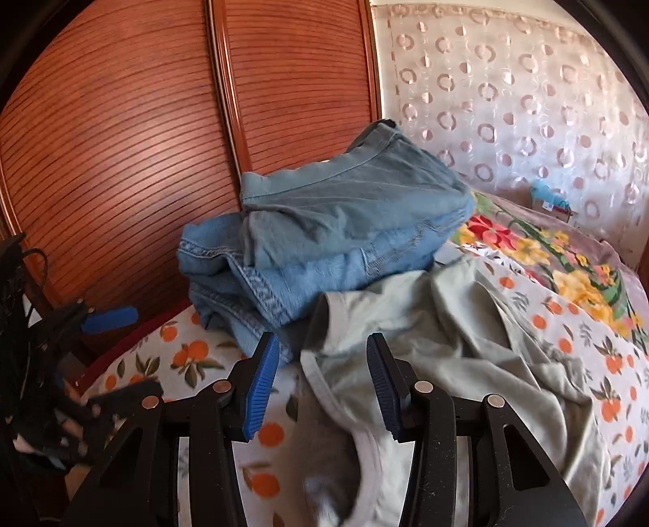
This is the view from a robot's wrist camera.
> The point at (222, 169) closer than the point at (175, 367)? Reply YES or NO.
NO
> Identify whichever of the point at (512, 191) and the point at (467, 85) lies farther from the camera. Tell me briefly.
I think the point at (512, 191).
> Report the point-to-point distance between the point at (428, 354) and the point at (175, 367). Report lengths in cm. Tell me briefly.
Somewhere around 23.3 centimetres.
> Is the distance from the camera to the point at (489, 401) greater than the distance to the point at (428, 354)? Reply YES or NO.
NO
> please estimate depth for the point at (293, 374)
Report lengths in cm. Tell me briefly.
The depth is 20.0 centimetres.
